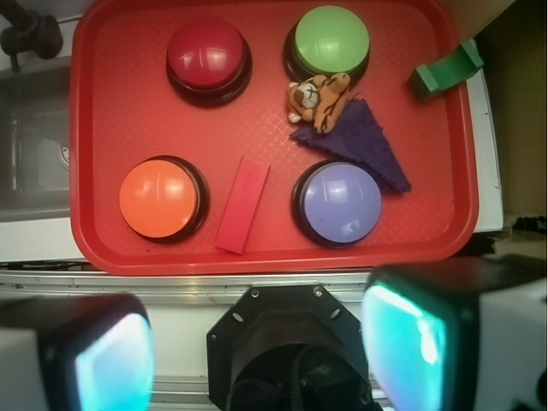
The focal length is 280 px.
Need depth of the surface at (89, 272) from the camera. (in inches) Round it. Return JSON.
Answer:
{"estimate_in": 11}
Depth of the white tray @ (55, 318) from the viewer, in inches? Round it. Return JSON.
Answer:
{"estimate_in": null}
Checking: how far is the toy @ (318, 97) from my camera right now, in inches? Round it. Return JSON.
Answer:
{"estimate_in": 10}
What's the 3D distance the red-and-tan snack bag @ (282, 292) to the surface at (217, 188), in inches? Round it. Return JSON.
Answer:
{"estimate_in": null}
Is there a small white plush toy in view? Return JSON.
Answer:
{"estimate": false}
